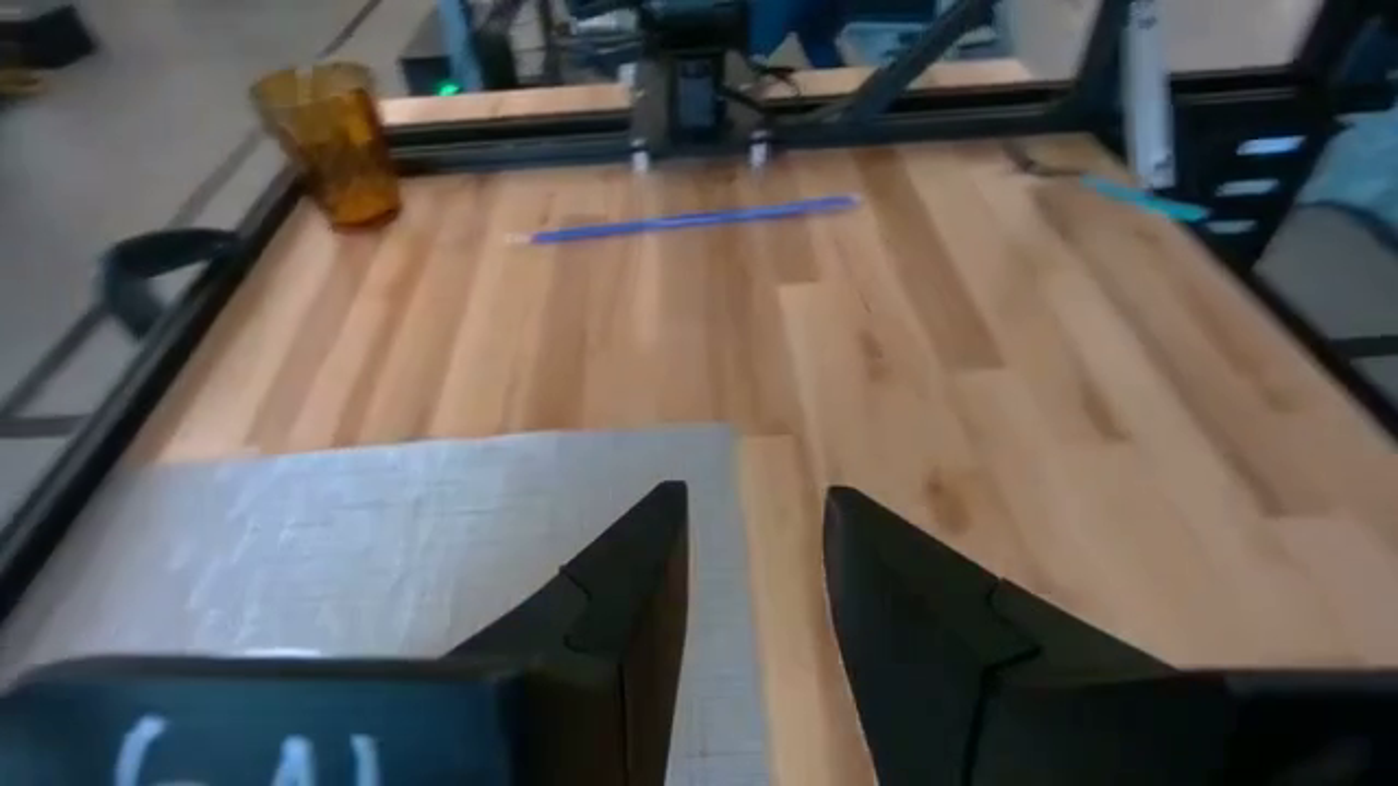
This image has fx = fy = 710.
If this photo were rotated a quarter turn clockwise, which part would the amber faceted cup end up in, top or bottom?
A. bottom B. top
B. top
After spinning the image half a turn, is the amber faceted cup on the right-hand side?
A. no B. yes
B. yes
